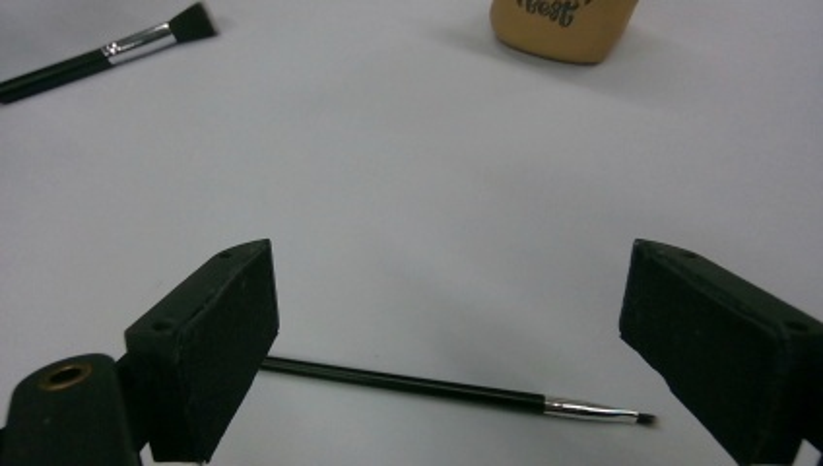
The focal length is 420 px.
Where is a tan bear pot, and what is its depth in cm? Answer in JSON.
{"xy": [561, 30], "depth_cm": 23.0}
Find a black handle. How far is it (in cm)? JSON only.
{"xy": [86, 63], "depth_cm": 27.9}
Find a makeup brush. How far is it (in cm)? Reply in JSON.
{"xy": [189, 26], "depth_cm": 29.3}
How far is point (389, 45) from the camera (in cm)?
27.6
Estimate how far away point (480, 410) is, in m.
0.14
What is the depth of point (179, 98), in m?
0.26
